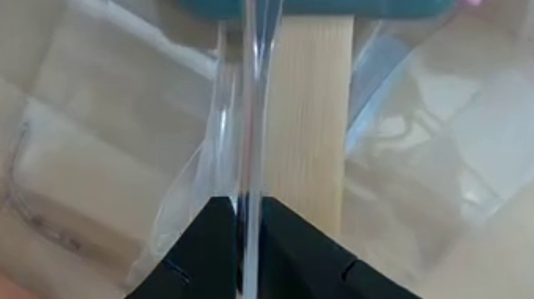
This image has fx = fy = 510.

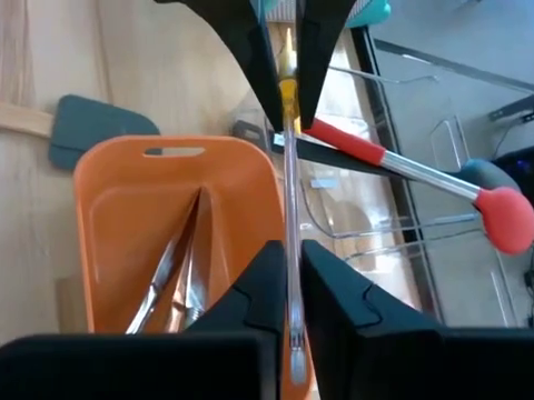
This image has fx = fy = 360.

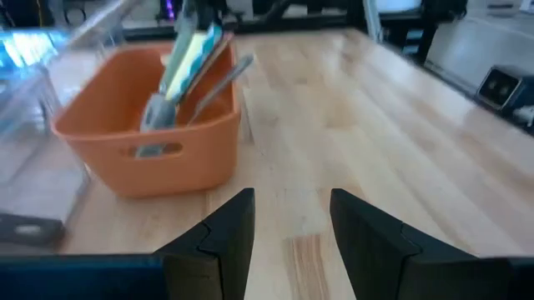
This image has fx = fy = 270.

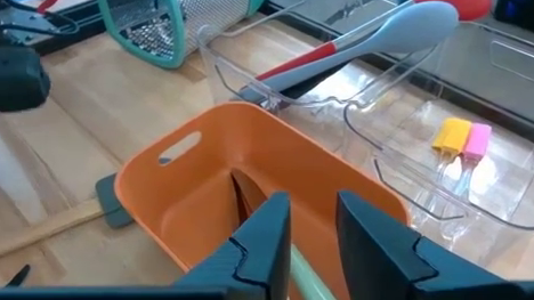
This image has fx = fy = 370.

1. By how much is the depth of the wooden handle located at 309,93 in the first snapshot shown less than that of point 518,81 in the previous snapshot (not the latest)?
8.1 inches
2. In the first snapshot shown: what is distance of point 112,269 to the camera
7.6 inches
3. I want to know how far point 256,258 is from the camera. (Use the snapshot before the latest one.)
7.8 inches
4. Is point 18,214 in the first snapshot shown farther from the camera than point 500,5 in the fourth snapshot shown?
No
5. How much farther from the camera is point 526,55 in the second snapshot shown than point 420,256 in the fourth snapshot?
134.6 inches
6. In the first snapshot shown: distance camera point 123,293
7.8 inches
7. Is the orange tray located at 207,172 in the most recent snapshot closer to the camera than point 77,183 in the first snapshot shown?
No
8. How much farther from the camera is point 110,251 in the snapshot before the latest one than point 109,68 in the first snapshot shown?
1.9 inches
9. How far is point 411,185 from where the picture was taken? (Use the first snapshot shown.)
6.5 inches
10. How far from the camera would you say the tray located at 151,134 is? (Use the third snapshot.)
7.5 inches
